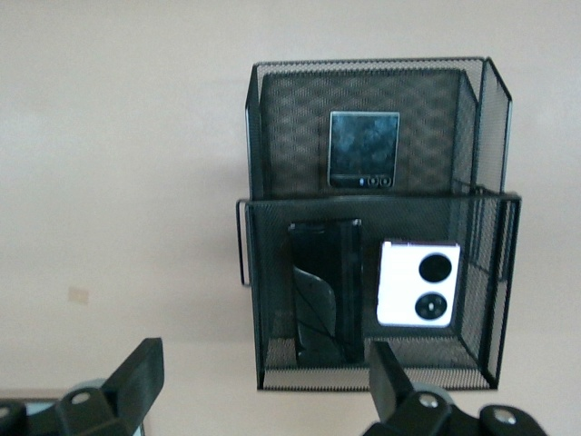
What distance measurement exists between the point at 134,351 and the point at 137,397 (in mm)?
17

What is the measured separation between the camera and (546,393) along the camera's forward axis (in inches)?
20.72

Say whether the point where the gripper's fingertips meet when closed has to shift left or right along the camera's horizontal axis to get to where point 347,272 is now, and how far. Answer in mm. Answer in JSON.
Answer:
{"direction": "right", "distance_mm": 65}

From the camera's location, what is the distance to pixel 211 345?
0.524m

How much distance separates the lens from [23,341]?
20.97 inches

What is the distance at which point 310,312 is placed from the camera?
362 mm

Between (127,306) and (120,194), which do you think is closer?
(120,194)

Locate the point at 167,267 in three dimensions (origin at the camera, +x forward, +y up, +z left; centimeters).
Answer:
(49.8, -6.8, 17.8)

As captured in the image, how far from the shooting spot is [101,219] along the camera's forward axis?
1.591 feet

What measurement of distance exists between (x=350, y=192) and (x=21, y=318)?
523 mm

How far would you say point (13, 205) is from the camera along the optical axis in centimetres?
48.4

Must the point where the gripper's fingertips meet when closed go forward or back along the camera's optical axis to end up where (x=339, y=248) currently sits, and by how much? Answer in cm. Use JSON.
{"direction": "forward", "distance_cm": 18.1}

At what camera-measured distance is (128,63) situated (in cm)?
44.0

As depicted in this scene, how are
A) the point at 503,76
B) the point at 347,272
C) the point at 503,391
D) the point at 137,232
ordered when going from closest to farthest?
the point at 347,272, the point at 503,76, the point at 137,232, the point at 503,391

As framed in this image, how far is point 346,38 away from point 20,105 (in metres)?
0.429

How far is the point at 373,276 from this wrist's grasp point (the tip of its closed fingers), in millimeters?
225

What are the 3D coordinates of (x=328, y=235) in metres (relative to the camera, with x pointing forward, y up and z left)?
(0.343, -0.016, -0.034)

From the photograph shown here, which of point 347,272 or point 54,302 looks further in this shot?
point 54,302

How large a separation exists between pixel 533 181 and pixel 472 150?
0.430 ft

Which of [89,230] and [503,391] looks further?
[503,391]

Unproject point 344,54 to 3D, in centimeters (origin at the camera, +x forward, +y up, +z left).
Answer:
(43.1, 20.3, -6.4)

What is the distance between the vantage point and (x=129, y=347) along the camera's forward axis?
0.529 meters

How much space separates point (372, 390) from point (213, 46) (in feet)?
1.401

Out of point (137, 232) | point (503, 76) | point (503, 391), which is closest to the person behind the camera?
point (503, 76)

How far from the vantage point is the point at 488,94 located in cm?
35.9

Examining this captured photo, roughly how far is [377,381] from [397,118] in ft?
0.979

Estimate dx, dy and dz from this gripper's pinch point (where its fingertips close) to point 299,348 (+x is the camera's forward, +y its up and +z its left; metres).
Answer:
(0.214, -0.079, -0.018)
